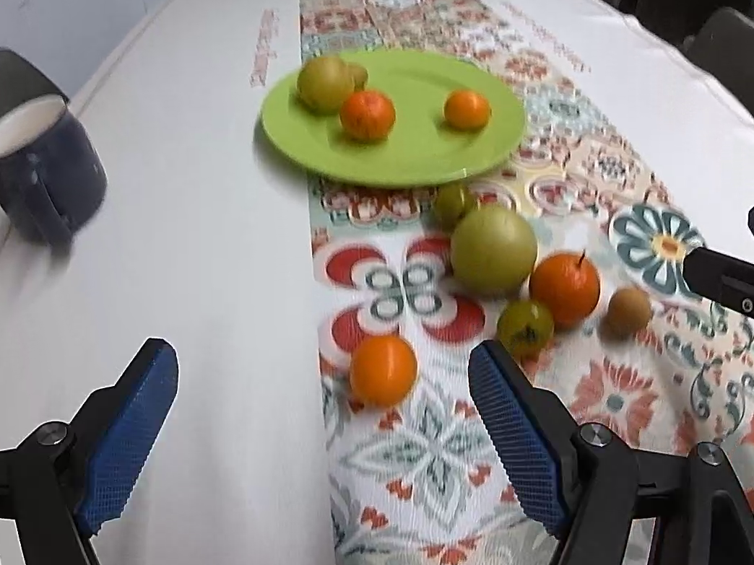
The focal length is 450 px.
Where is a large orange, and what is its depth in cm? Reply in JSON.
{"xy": [382, 374], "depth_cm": 18.2}
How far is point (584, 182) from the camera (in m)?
0.29
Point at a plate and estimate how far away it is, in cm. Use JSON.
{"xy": [422, 152], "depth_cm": 32.2}
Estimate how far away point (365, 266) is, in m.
0.26
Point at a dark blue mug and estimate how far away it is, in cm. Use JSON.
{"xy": [48, 178], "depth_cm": 26.2}
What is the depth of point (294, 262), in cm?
26.3
